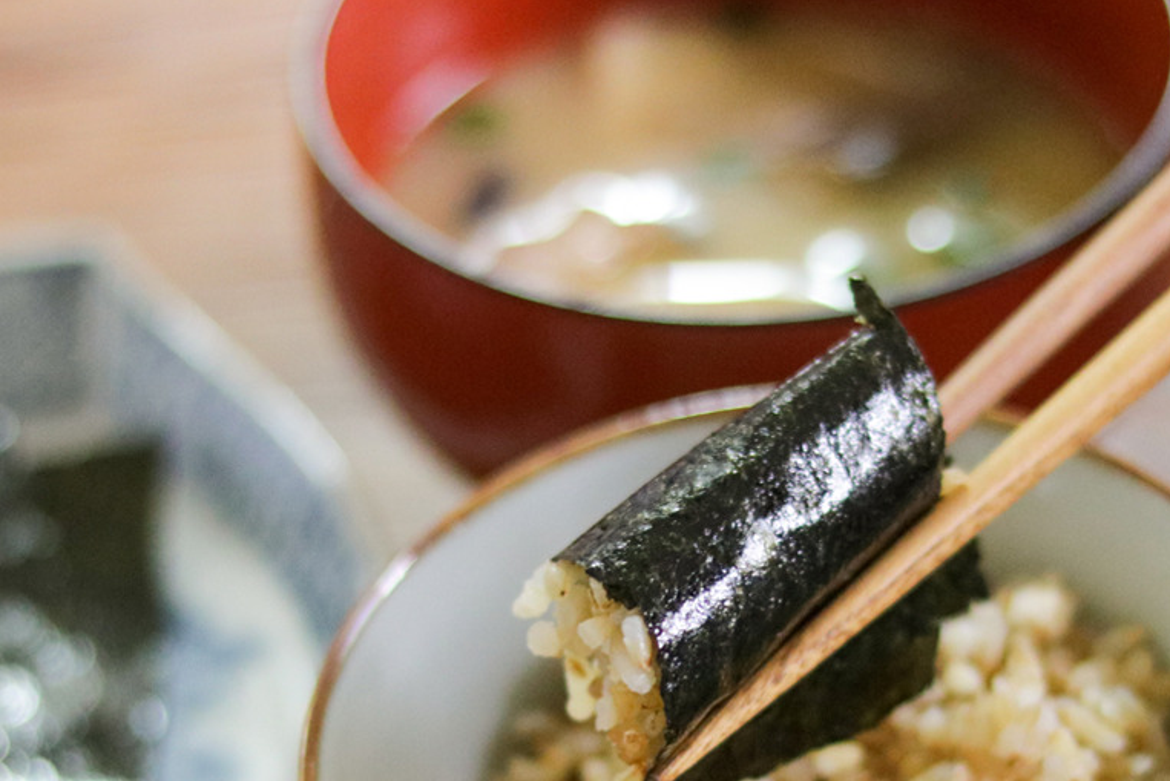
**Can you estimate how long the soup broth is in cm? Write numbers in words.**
Eleven centimetres.

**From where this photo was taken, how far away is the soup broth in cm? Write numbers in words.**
Thirty-eight centimetres.

